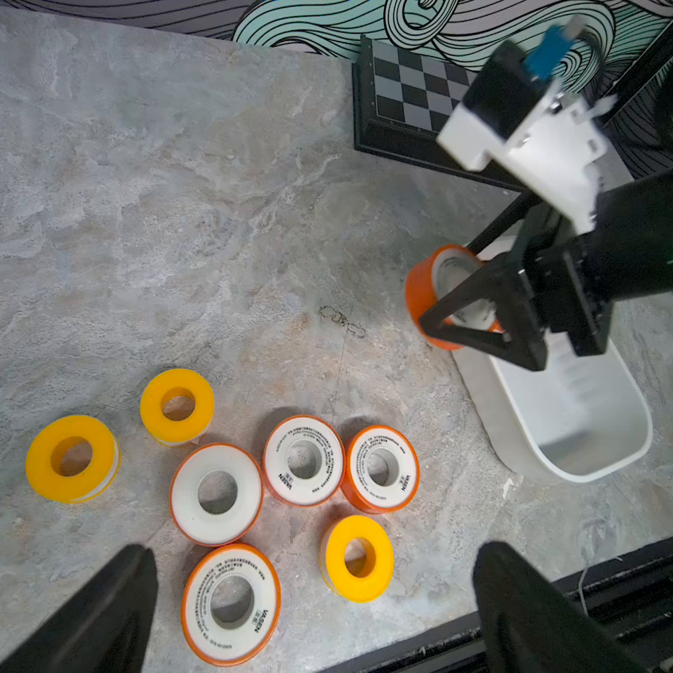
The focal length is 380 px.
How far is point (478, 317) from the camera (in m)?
0.265
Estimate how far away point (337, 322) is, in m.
0.409
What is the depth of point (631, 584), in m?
0.369
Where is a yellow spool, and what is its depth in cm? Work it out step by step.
Pixel: (362, 587)
Endpoints: (319, 559), (393, 559)
Span in pixels = 393 - 319 = 74 px
Physical span ≈ 6.2 cm
Depth = focal length · physical span / span in pixels = 380 · 6.2 / 74 = 31.8 cm
